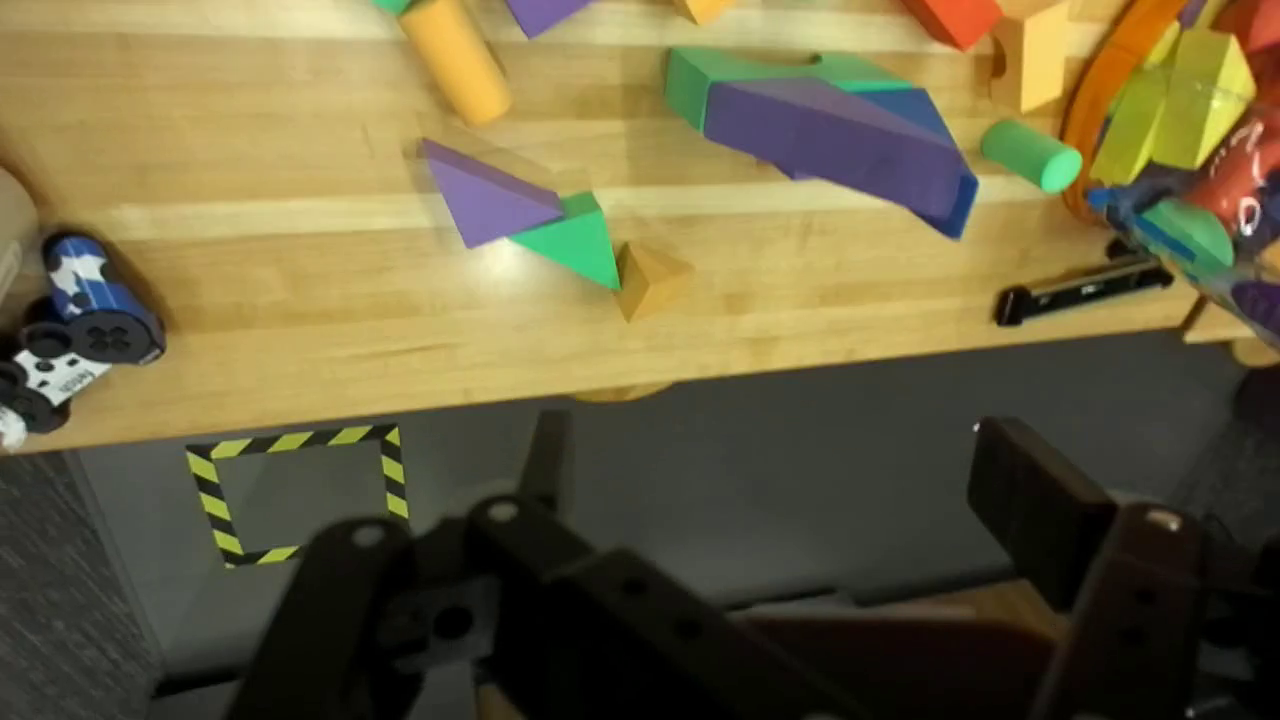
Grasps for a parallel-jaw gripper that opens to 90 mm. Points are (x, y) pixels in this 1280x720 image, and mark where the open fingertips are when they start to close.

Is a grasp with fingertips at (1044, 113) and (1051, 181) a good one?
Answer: Yes

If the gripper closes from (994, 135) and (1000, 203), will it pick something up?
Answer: No

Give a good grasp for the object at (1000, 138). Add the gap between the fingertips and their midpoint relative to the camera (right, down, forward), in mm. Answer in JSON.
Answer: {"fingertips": [[1012, 187], [1058, 124]], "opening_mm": 56, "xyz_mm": [320, -166, 597]}

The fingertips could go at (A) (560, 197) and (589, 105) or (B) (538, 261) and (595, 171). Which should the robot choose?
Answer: B

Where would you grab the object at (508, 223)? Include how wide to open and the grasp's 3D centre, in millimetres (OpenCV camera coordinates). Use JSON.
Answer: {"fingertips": [[554, 272], [609, 175]], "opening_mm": 89, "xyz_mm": [-45, -102, 557]}

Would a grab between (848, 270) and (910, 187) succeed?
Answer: No

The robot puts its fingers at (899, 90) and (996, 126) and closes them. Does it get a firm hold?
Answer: No

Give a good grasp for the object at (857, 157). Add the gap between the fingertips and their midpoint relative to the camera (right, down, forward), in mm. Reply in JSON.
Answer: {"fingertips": [[900, 219], [943, 109]], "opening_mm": 61, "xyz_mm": [147, -102, 385]}

